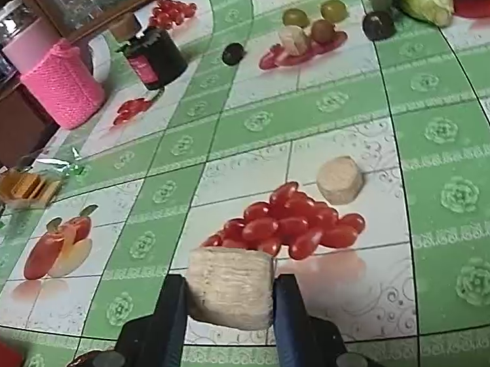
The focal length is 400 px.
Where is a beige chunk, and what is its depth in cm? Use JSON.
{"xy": [229, 282], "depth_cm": 11.5}
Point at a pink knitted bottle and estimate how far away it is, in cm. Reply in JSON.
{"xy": [61, 84], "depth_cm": 46.0}
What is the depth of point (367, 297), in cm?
16.4
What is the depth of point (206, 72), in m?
0.417
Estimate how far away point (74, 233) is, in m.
0.318
